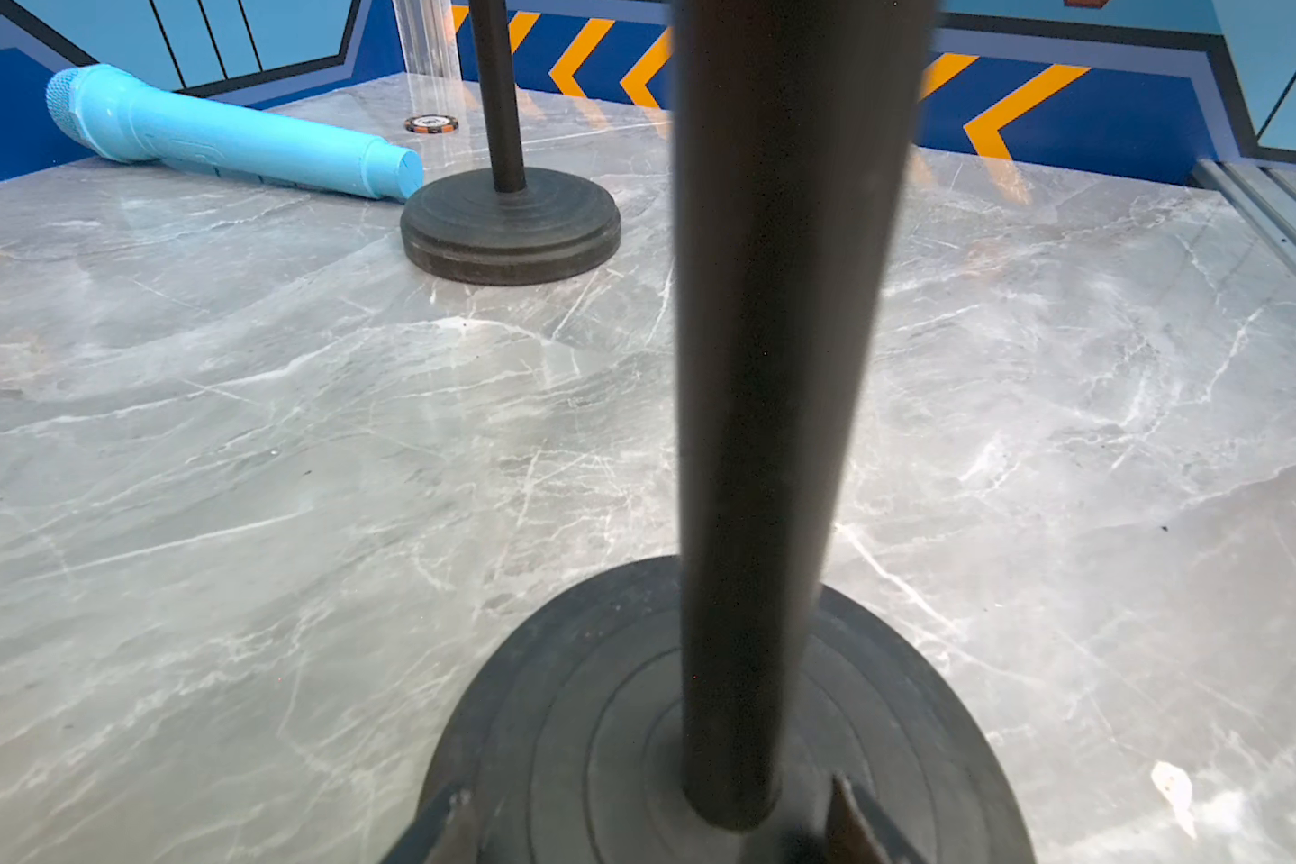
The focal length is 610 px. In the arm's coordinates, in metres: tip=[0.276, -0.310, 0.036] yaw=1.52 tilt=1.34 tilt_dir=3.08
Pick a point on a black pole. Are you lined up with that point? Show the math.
Black pole: at (495, 86)
Where the gripper would land, going straight down: (655, 810)
Gap right in the picture ≈ -0.075 m
Gap up in the picture ≈ 0.281 m
Picture right, in the arm's axes = (cos(yaw), sin(yaw)) = (cos(1.52), sin(1.52)) = (0.051, 0.999)
Picture up, in the arm's axes = (-sin(yaw), cos(yaw)) = (-0.999, 0.051)
Move = gap right · picture right + gap up · picture up = -0.075 · (0.051, 0.999) + 0.281 · (-0.999, 0.051) = (-0.285, -0.061) m
Target = tip + move = (0.276, -0.310) + (-0.285, -0.061) = (-0.009, -0.371) m
Length of the move = √((-0.285)² + (-0.061)²) = 0.291 m
Lined up (within 0.02 m)? 0.291 ≥ 0.02, so no
